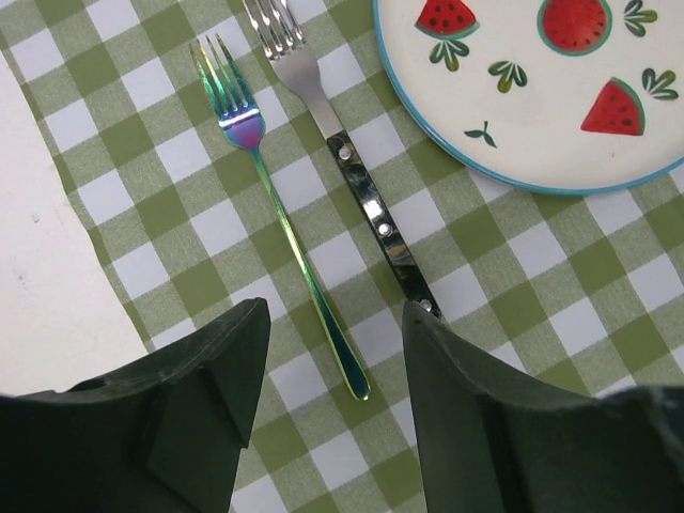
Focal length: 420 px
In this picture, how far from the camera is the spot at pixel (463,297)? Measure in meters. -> 0.229 meters
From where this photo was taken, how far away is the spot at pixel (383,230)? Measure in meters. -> 0.223 meters
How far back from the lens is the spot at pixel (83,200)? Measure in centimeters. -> 23.6 centimeters
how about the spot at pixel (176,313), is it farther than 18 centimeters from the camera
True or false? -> true
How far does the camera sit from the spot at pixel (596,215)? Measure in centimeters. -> 23.1 centimeters
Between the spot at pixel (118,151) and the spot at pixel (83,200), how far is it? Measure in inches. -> 1.3 inches
